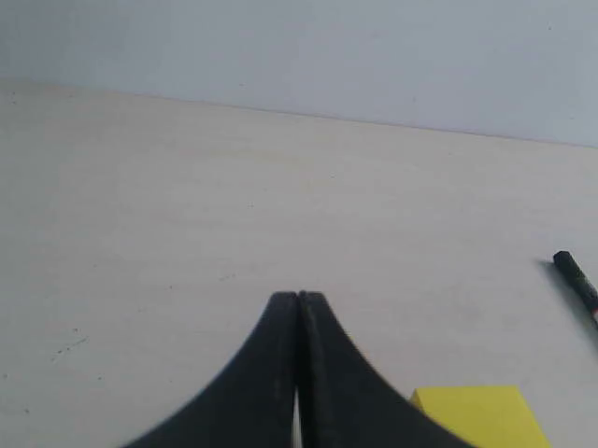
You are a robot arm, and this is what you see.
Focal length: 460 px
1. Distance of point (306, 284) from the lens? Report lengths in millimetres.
383 mm
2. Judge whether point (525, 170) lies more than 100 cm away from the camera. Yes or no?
No
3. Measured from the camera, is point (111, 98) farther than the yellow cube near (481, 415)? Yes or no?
Yes
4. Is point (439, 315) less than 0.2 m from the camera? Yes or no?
No
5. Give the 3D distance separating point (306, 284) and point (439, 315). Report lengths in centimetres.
10.9 cm
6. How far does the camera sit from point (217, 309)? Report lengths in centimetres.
35.0 cm
